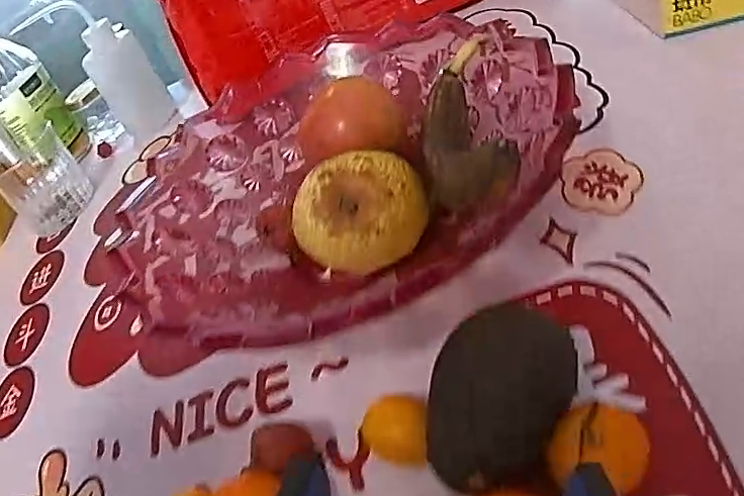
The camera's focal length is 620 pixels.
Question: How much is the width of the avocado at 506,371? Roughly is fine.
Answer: ~2 inches

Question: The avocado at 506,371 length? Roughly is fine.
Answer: ~3 inches

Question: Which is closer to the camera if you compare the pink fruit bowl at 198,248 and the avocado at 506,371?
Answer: the avocado

